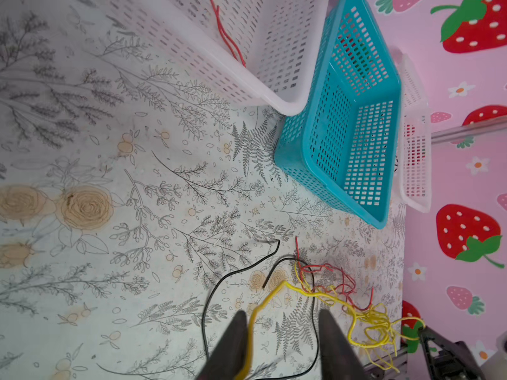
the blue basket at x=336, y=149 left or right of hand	Right
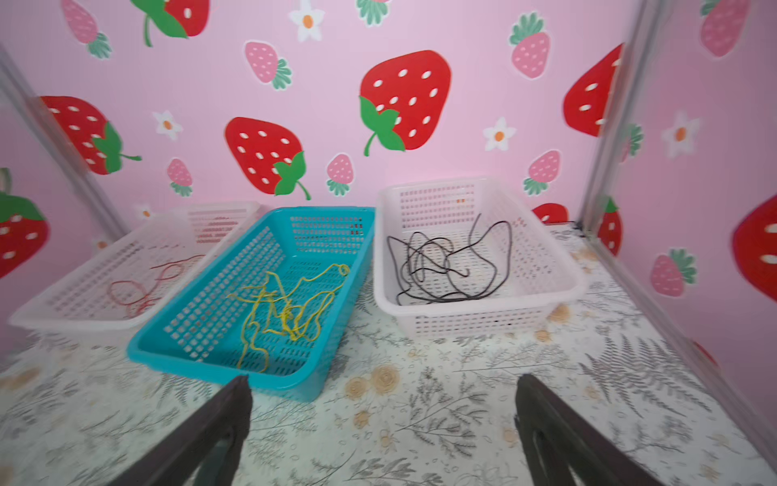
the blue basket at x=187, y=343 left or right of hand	Left
